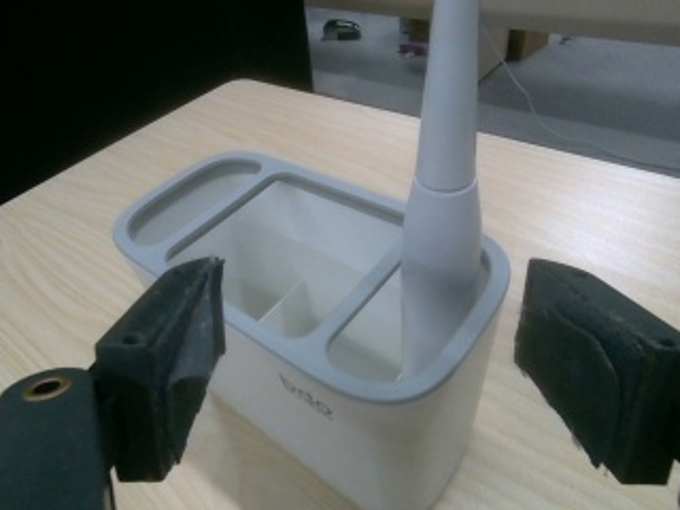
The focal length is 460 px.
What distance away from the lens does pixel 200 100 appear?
540mm

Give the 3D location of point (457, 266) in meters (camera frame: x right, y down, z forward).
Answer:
(0.033, 0.003, 0.132)

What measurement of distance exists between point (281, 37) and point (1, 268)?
3.705 feet

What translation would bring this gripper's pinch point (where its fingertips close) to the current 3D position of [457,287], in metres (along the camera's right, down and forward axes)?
(0.029, 0.003, 0.025)

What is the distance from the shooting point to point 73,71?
0.866 metres

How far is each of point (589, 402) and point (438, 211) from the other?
5.9 cm

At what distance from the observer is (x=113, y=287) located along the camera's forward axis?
0.326 m

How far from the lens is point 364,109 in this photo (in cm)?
47.7

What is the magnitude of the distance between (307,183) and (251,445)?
134mm

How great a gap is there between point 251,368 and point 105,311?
0.644 feet

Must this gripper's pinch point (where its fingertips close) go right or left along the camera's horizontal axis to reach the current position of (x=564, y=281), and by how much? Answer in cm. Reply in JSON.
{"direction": "right", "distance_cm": 3.5}

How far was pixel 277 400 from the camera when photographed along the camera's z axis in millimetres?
168

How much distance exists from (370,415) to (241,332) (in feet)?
0.151

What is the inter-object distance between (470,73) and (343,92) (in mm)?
1753

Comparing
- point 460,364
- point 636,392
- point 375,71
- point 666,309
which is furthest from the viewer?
point 375,71

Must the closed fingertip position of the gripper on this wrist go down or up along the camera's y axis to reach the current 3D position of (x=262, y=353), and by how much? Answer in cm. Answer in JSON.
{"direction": "down", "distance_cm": 2.4}

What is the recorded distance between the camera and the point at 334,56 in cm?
202.3

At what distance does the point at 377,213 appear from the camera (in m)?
0.186

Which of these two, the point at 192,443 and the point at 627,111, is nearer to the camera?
the point at 192,443

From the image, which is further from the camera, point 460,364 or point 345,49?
point 345,49

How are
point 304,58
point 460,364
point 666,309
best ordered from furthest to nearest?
1. point 304,58
2. point 666,309
3. point 460,364

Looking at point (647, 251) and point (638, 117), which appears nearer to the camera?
point (647, 251)

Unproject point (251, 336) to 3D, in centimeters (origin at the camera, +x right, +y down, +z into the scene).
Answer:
(-2.7, 2.5, 13.9)

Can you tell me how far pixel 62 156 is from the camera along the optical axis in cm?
89.8

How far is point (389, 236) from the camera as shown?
190 mm

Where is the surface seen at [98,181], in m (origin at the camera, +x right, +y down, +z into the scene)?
(-0.231, -0.070, 0.435)

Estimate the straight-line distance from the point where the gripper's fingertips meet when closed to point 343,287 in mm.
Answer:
125
